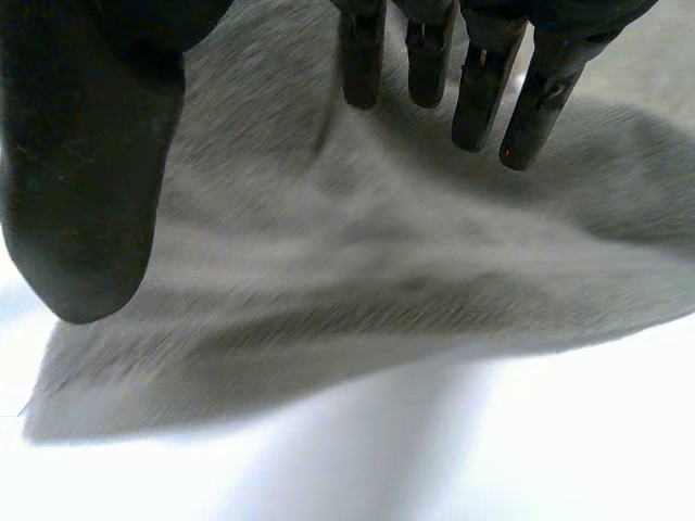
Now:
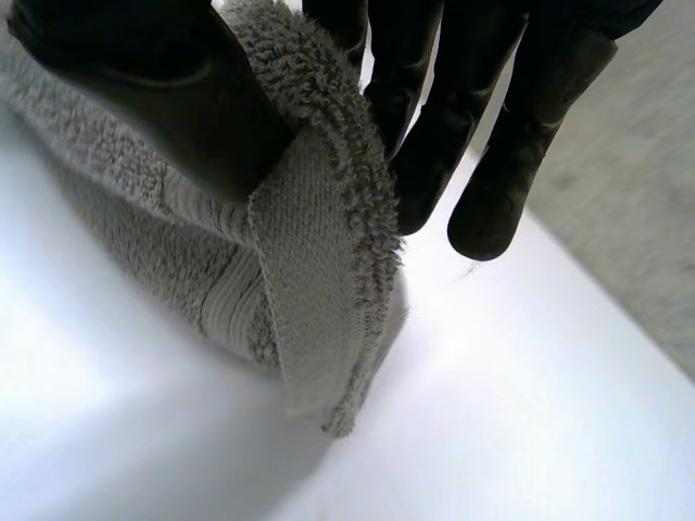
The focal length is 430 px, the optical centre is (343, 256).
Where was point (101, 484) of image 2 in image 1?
out of view
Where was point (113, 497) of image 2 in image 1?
out of view
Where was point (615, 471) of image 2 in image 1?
out of view
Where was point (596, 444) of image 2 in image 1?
out of view
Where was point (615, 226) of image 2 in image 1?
out of view
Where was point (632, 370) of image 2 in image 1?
out of view
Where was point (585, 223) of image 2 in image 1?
out of view
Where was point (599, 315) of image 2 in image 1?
out of view
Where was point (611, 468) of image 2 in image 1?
out of view
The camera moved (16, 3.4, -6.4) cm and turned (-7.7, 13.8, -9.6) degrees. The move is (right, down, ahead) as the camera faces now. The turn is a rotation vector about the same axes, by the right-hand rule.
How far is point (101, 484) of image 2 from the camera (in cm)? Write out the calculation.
Same point in image 1: out of view, so can't triangulate
Estimated depth: about 19.6 cm
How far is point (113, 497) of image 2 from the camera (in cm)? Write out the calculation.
Same point in image 1: out of view, so can't triangulate
Estimated depth: about 19.5 cm
